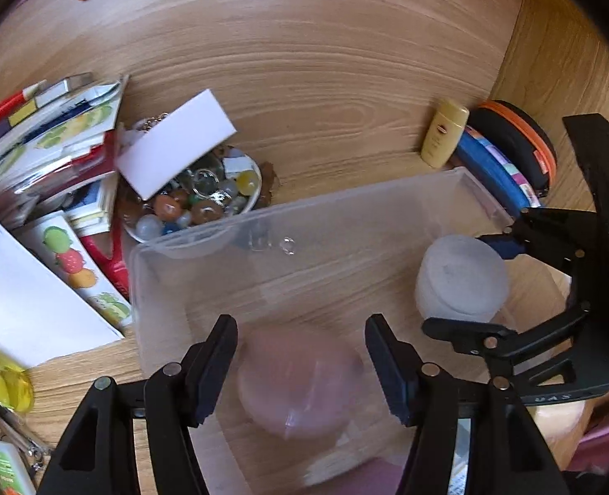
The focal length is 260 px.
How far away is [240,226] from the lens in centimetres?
14.2

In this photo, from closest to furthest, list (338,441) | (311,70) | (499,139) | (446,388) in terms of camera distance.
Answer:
(446,388), (338,441), (311,70), (499,139)

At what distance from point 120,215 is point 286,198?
0.157 meters

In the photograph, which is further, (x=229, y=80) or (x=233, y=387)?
(x=229, y=80)

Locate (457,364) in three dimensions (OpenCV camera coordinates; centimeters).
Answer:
(12.3, 9.3, 16.2)

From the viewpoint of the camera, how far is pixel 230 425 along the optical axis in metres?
0.127

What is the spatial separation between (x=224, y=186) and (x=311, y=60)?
5.53 inches

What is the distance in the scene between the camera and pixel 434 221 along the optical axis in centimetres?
23.2

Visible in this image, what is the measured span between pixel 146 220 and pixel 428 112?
0.359 m

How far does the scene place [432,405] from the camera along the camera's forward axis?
0.055m

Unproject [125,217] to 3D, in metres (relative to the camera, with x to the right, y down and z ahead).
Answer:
(-0.117, -0.021, 0.137)

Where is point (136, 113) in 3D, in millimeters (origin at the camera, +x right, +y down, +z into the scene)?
(-131, -106, 149)

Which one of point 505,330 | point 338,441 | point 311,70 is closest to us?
point 505,330

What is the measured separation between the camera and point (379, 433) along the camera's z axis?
132mm

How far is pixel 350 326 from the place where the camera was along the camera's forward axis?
0.579ft

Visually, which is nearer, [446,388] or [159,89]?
[446,388]

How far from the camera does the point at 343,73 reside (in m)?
0.206

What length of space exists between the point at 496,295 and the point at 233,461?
0.194 metres

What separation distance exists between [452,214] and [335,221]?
0.129 m

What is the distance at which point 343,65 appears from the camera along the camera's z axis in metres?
0.198

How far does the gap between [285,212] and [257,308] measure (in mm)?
76

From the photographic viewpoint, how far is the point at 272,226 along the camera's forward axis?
157mm

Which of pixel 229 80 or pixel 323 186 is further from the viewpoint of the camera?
pixel 323 186
